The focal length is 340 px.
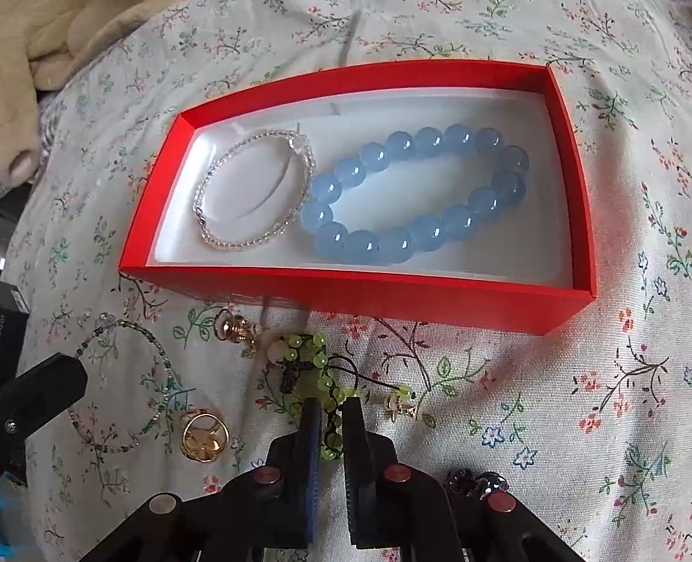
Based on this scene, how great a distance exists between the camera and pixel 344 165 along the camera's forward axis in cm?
12.2

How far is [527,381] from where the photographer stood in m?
0.113

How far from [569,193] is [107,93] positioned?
1.891 feet

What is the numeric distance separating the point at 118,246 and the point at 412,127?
218mm

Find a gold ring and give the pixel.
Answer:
(202, 435)

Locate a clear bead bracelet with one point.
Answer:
(255, 192)

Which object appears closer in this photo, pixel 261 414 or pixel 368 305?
pixel 368 305

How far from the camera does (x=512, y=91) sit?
107mm

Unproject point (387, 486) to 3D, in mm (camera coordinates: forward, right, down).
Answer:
(71, 11, 50)

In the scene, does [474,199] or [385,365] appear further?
[385,365]

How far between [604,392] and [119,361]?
265mm

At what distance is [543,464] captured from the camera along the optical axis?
0.101 metres

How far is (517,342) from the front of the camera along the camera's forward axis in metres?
0.120

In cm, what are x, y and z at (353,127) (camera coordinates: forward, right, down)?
(13.2, 0.4, -6.4)

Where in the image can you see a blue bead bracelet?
(420,195)

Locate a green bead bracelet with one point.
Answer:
(310,362)

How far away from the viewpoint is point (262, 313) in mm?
164

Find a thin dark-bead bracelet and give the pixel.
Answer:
[134,380]

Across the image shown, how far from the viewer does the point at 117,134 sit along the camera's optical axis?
0.283 m

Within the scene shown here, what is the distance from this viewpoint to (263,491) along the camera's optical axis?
0.067m

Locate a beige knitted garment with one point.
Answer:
(50,22)

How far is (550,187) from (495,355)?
0.221 ft

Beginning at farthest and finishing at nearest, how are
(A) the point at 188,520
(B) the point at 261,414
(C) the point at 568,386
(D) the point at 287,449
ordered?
(B) the point at 261,414 > (C) the point at 568,386 > (D) the point at 287,449 > (A) the point at 188,520
